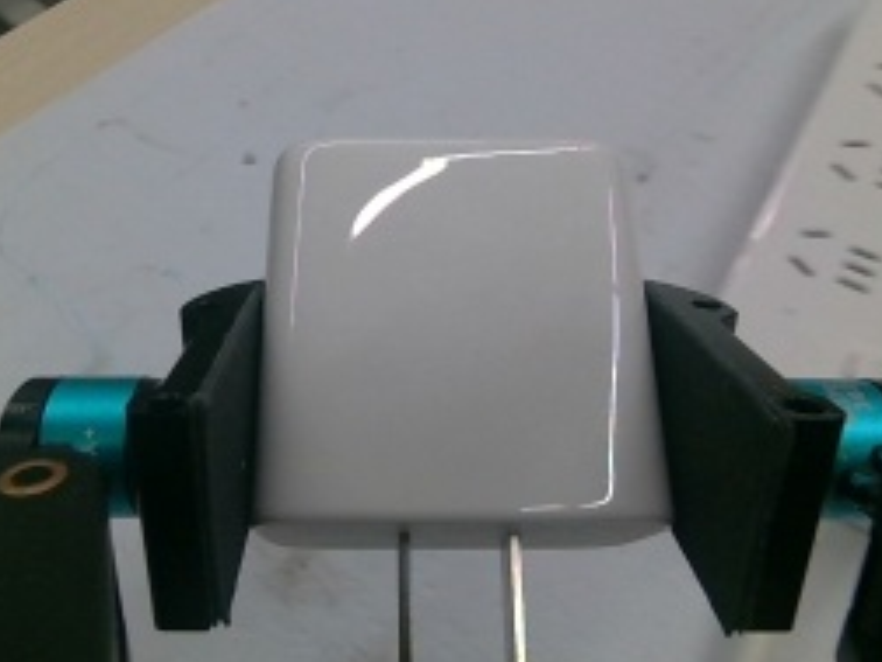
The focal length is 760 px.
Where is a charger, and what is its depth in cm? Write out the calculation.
Location: (460, 411)
Edge pixels: (265, 405), (657, 413)
Apparent span = √((657 - 265)² + (413 - 405)²) = 392 px
Actual span ≈ 4.8 cm
Distance = focal length · actual span / apparent span = 760 · 4.8 / 392 = 9.3 cm
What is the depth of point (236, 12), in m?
0.35
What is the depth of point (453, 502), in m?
0.09
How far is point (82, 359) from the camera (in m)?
0.26
